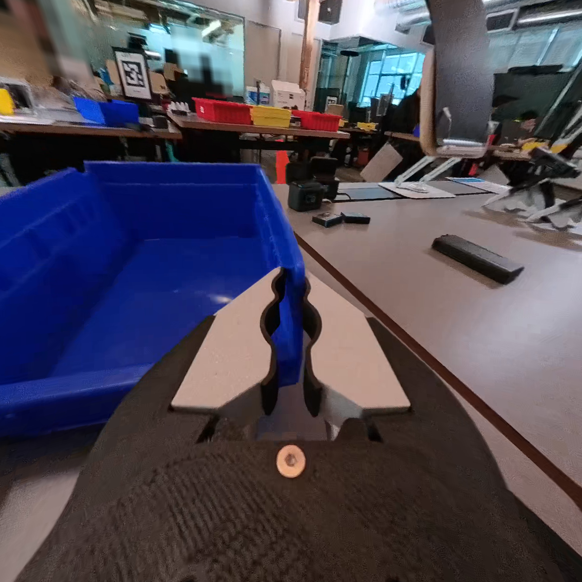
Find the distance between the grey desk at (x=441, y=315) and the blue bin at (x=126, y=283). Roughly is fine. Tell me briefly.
Close to 37 cm.
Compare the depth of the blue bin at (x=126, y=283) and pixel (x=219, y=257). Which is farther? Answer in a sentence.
Pixel (x=219, y=257) is further.
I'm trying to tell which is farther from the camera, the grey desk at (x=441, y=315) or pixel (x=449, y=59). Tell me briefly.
Probably pixel (x=449, y=59).
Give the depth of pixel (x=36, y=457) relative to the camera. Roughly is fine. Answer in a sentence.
Its depth is about 14 cm.
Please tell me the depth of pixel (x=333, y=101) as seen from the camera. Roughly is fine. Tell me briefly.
Close to 480 cm.
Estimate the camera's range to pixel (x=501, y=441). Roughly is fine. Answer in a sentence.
That's 18 cm.
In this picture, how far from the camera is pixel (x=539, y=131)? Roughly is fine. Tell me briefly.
Roughly 131 cm from the viewpoint.
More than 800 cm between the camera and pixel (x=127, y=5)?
no
